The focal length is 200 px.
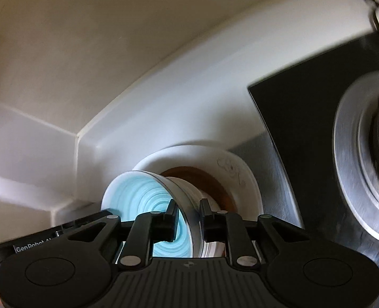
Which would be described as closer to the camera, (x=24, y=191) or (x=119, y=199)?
(x=119, y=199)

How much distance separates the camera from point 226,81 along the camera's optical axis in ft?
0.917

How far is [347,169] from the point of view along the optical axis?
0.508 ft

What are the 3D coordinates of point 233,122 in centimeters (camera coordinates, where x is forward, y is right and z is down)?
(25.5, 5.8, -4.2)

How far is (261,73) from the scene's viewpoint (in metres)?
0.247

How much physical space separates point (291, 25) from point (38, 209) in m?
0.642

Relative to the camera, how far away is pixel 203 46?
0.863 feet

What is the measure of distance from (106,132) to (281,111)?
339 mm

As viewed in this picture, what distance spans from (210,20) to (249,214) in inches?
10.20

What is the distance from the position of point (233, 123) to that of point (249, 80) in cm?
6.9

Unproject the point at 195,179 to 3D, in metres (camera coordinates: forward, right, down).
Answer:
(0.227, 0.006, 0.029)

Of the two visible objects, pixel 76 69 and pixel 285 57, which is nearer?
pixel 285 57

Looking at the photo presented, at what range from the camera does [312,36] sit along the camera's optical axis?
212 mm

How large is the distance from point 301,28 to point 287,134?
0.184 meters

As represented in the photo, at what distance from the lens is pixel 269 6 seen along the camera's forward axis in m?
0.210

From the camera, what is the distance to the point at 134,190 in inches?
6.78

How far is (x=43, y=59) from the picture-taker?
21.4 cm

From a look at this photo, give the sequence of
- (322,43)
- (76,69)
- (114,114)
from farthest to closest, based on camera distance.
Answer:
(114,114) → (76,69) → (322,43)

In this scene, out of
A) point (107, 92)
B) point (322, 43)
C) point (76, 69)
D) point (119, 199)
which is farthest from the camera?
point (107, 92)

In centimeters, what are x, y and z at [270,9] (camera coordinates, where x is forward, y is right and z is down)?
(21.2, 11.8, -21.1)

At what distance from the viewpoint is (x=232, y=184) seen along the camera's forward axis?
200 millimetres

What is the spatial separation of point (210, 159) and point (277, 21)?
23.6 cm
